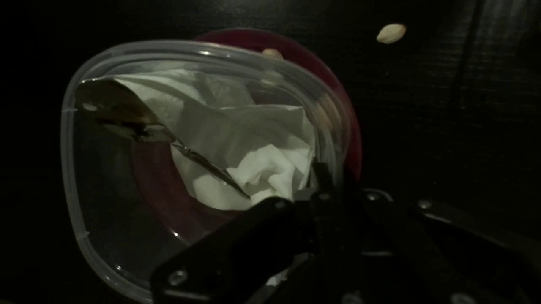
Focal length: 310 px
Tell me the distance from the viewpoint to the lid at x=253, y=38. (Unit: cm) Roughly 22.3 cm.
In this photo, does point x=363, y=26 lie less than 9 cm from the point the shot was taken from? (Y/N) N.
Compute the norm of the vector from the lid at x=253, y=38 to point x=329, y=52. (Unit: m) It's about 0.058 m.
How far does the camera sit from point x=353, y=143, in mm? Its depth is about 224 mm.
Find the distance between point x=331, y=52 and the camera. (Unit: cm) About 23.4 cm.
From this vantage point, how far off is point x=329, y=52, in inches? About 9.2 in.
